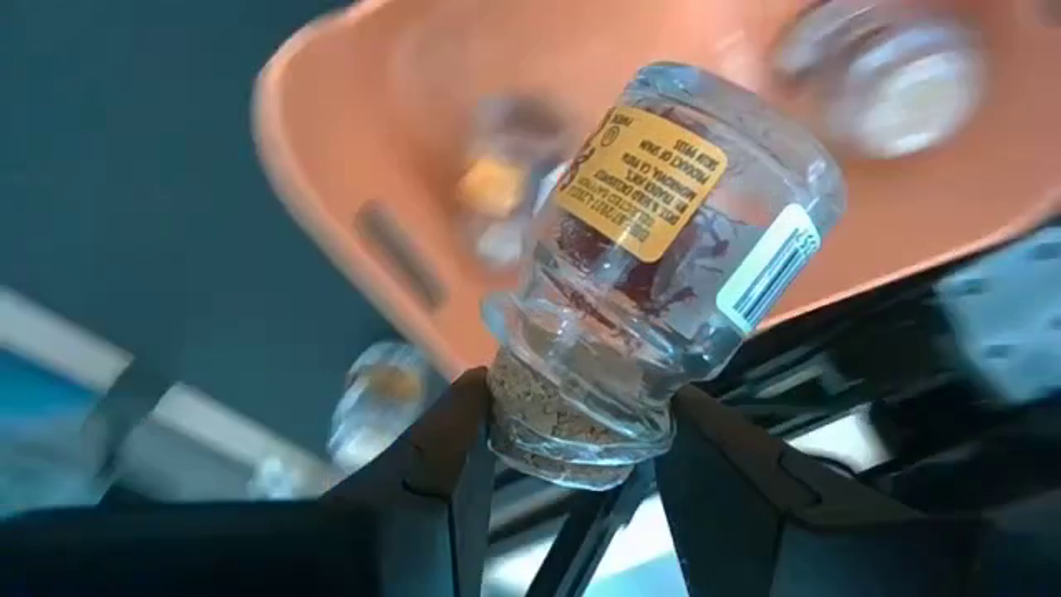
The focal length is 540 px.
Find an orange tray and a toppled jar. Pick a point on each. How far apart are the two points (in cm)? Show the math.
Orange tray: at (373, 82), depth ≈ 18.8 cm
Toppled jar: at (693, 208), depth ≈ 8.0 cm
Gap across the image ≈ 10.1 cm
Depth gap = 18.8 - 8.0 = 10.8 cm
Distance = √(gap across the image² + depth gap²) = √(10.1² + 10.8²) = 14.8 cm
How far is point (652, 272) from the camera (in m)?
0.081
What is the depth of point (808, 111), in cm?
19.7
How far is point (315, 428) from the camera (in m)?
0.336
